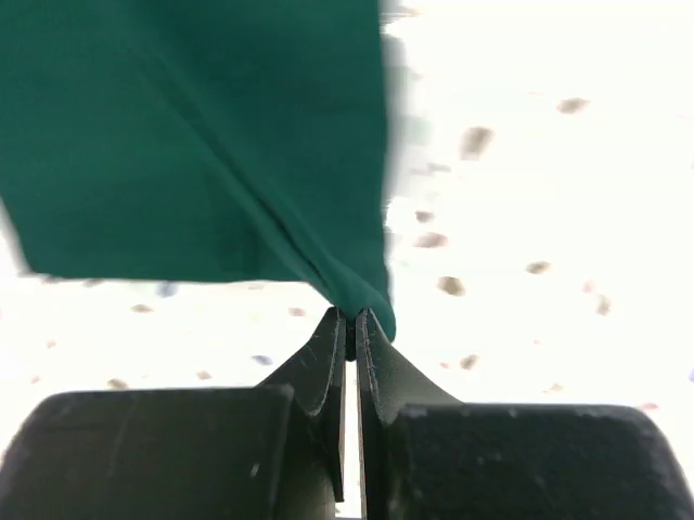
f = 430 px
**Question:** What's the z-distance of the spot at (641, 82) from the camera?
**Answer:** I'd estimate 9.7 in.

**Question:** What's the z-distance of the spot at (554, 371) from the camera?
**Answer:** I'd estimate 13.3 in.

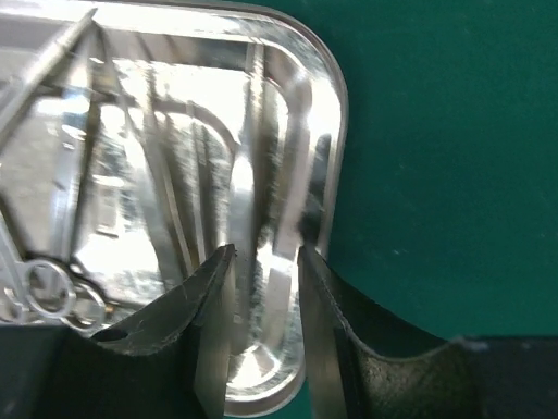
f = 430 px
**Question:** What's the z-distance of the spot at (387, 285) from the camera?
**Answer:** I'd estimate 6.6 in.

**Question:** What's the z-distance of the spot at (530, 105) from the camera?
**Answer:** I'd estimate 5.6 in.

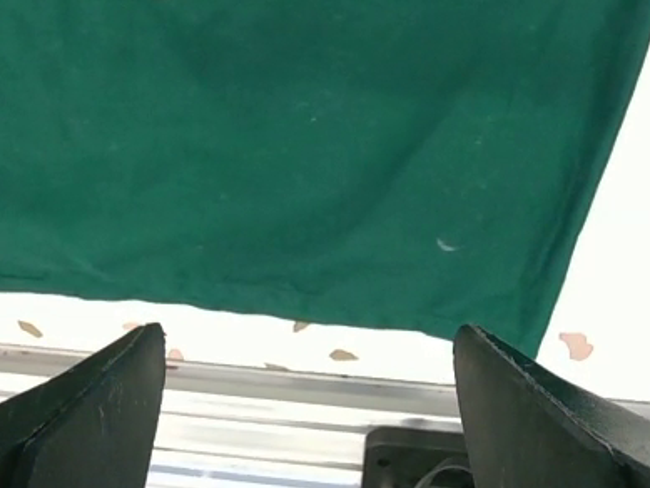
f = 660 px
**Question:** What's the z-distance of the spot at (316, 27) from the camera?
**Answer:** I'd estimate 8.4 in.

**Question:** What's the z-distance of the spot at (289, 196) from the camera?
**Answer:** I'd estimate 9.7 in.

